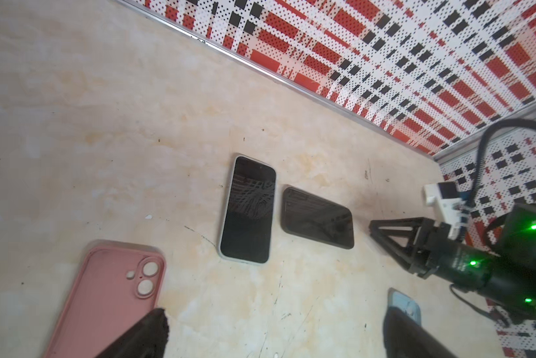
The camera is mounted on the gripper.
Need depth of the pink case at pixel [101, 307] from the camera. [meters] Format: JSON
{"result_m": 0.214}
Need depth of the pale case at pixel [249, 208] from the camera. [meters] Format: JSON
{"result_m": 0.318}
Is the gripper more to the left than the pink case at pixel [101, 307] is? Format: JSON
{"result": false}
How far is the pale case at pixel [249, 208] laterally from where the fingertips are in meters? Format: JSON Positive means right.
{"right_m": -0.033}
